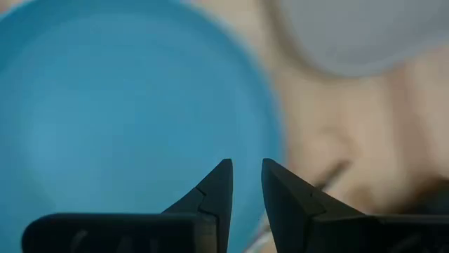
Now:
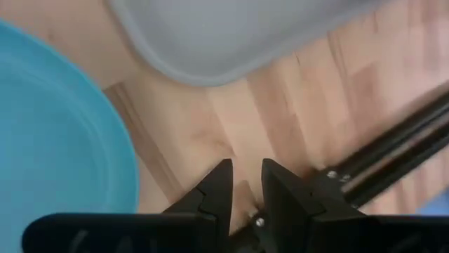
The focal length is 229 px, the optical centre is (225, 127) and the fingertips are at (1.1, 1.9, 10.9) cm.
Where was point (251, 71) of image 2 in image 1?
[387, 66]
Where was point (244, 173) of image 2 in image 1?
[366, 177]
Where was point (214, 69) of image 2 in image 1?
[354, 62]
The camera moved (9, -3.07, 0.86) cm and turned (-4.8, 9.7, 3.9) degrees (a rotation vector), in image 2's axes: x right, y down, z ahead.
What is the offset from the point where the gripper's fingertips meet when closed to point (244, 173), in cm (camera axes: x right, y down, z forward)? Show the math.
Match in image 1: (366, 177)
Lens distortion: small
With the camera's turn undone = (366, 177) rotated by (4.8, -9.7, -3.9) degrees = (318, 146)
Shift in x = 318 - 244 = 74 px
Pixels from centre = 318 - 225 = 93 px
Depth = (focal length * move right - pixels from centre * move ahead) / shift = (229 * 9 - 93 * 0.86) / 74 = (2061 - 79.98) / 74 = 1981.02 / 74 = 26.8 cm
Right of the camera = (x - centre x) * depth / focal length = (244 - 225) * 26.8 / 229 = 2.2 cm
Down from the camera = (y - centre y) * depth / focal length = (173 - 127) * 26.8 / 229 = 5.4 cm
From the fingertips = (right, down, depth) - fingertips = (2.2, 5.4, 26.8) - (1.1, 1.9, 10.9) = (1.1, 3.5, 15.9) cm
Between the fingers? no
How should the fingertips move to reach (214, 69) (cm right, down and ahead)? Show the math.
Match in image 1: (354, 62)
Lens distortion: small
With the camera's turn undone = (354, 62) rotated by (4.8, -9.7, -3.9) degrees = (305, 39)
Shift in x = 305 - 214 = 91 px
Pixels from centre = 305 - 225 = 80 px
Depth = (focal length * move right - pixels from centre * move ahead) / shift = (229 * 9 - 80 * 0.86) / 91 = (2061 - 68.8) / 91 = 1992.2 / 91 = 21.9 cm
Right of the camera = (x - centre x) * depth / focal length = (214 - 225) * 21.9 / 229 = -1.1 cm
Down from the camera = (y - centre y) * depth / focal length = (69 - 127) * 21.9 / 229 = -5.5 cm
From the fingertips = (right, down, depth) - fingertips = (-1.1, -5.5, 21.9) - (1.1, 1.9, 10.9) = (-2.2, -7.4, 11.0) cm
Between the fingers? no
